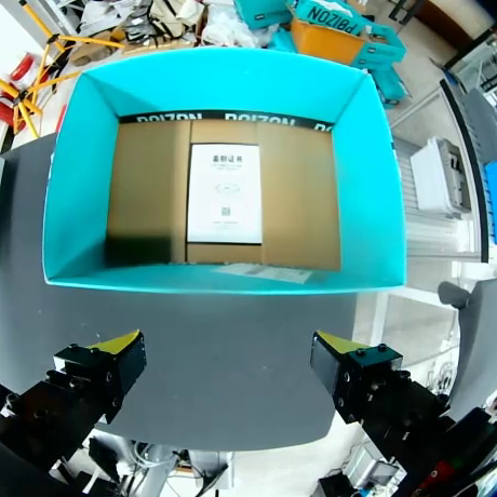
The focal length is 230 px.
What's the actual width across the white sheet at (x=224, y=196)? Use a full sentence.
Edge to edge, the white sheet at (x=224, y=196) spans 4.4 inches.
Tell me which of the white sheet at (x=224, y=196) and the teal shoebox at (x=219, y=86) sits nearer to the lens. Use a full sentence.
In the comparison between the white sheet at (x=224, y=196) and the teal shoebox at (x=219, y=86), the closer to the camera is the teal shoebox.
